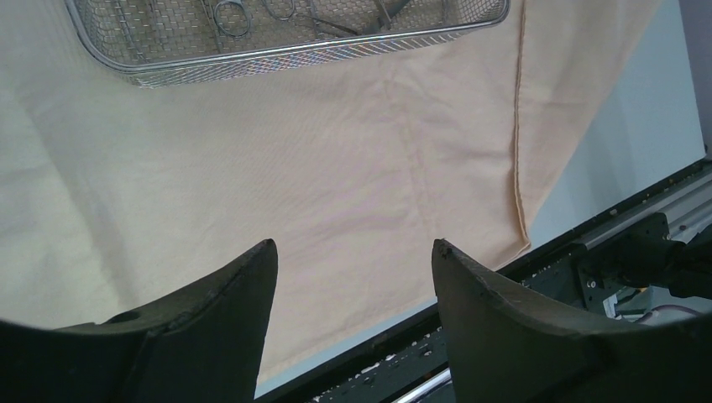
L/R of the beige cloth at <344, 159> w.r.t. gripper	Left
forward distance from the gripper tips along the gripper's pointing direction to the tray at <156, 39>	7.8 inches
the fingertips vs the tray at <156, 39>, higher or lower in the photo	Lower
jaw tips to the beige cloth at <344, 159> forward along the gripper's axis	6.7 inches
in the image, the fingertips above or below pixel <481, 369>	Above
